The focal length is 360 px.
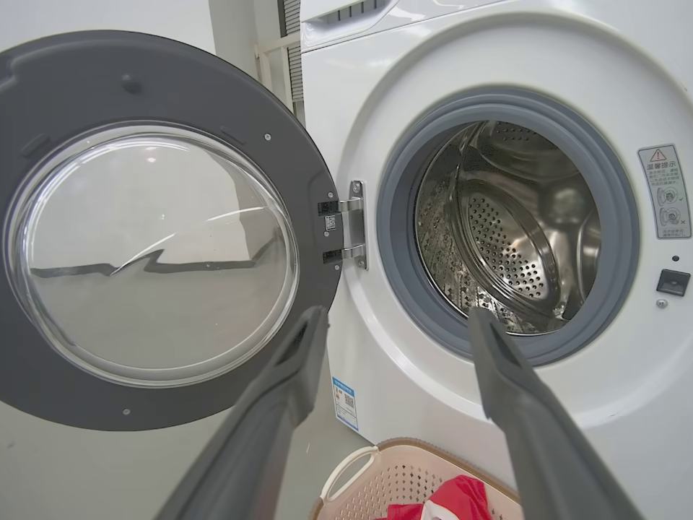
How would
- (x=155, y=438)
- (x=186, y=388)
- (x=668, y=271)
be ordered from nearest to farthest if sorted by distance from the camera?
(x=668, y=271), (x=186, y=388), (x=155, y=438)

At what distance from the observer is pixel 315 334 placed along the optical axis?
0.314 feet

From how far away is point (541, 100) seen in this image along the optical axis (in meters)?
0.335

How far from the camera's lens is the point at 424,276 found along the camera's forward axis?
0.578 meters

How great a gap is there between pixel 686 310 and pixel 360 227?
408mm

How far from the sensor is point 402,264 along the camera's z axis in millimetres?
546

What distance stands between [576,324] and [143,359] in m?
0.499

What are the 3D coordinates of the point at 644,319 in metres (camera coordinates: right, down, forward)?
(0.284, 0.056, 0.302)

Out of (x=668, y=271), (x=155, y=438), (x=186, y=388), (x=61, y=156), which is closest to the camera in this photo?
(x=668, y=271)

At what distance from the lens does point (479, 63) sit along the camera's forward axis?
0.370m

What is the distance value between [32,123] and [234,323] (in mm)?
283

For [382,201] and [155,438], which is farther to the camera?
[155,438]

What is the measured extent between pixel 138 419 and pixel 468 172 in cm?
73.0

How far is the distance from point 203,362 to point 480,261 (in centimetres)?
60.8

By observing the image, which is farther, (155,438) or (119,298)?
(155,438)

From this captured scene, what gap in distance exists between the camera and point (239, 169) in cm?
44.5

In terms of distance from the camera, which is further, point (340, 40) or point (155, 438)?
point (155, 438)

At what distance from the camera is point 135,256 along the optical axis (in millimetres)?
410

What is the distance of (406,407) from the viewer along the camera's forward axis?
0.565 meters

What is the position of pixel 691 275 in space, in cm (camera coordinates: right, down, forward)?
(29.7, 1.2, 26.9)

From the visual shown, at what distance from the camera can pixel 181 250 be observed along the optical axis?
43.2 cm

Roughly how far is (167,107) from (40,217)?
0.535 feet

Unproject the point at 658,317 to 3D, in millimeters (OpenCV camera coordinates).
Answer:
(291, 52, 293)
